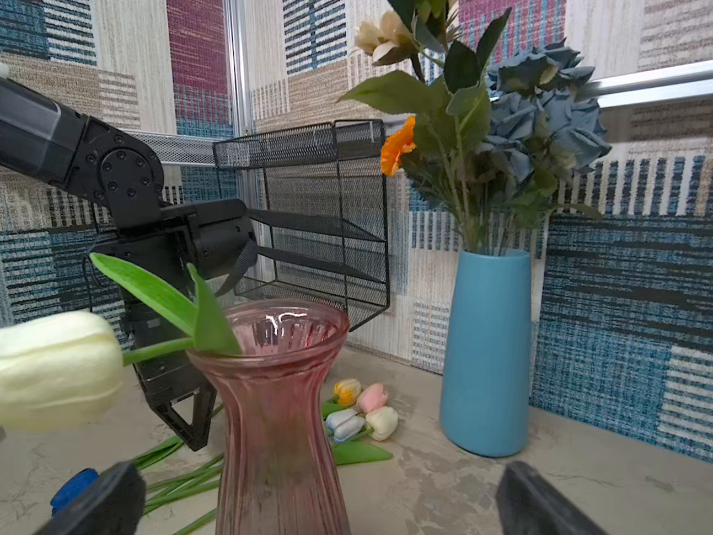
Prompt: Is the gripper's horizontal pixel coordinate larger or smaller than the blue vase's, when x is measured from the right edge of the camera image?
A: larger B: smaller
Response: A

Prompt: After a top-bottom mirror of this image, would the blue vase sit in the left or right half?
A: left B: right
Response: B

